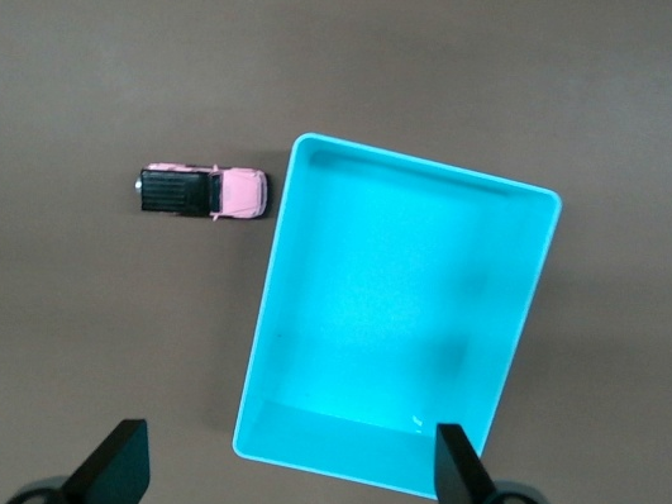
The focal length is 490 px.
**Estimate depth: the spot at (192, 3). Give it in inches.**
About 19.0 inches.

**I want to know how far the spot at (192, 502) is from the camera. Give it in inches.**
About 23.0 inches.

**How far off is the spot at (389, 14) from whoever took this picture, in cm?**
About 48.2 centimeters.

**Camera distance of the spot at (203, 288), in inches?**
About 21.0 inches.

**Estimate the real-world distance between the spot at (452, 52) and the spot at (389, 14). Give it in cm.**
About 7.3 centimeters.

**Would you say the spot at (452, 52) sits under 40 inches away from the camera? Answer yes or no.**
Yes.

